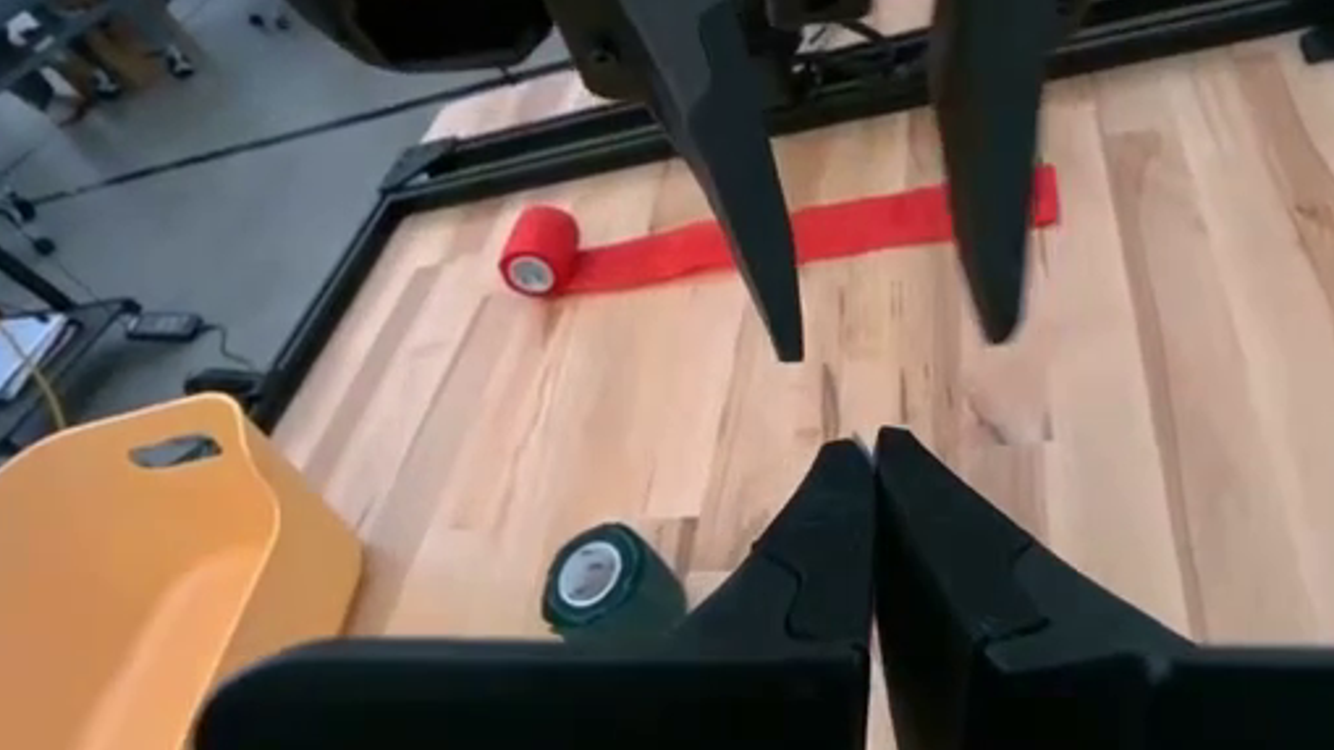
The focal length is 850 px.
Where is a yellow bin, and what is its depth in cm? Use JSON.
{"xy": [140, 575], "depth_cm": 49.9}
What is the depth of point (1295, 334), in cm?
39.6
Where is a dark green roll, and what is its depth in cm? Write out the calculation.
Pixel: (611, 601)
Endpoints: (546, 583), (680, 583)
Apparent size = 680 - 546 = 134 px
True size ~ 6.0 cm
Depth = focal length * true size / apparent size = 850 * 6.0 / 134 = 38.1 cm
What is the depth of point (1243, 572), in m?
0.33
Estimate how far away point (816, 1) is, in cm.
16.7
